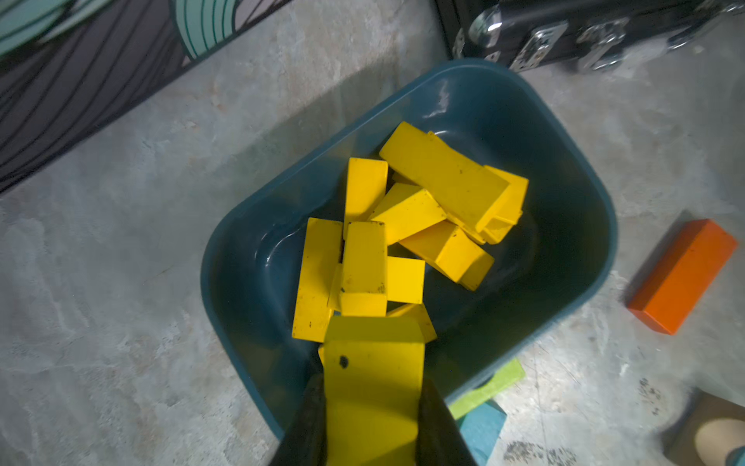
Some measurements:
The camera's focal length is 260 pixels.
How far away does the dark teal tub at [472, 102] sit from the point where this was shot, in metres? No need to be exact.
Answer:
I'd estimate 0.19 metres.
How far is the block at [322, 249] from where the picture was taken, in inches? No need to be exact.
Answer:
Looks like 8 inches.
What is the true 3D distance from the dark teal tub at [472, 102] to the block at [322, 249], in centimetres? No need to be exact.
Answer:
Around 15 centimetres.
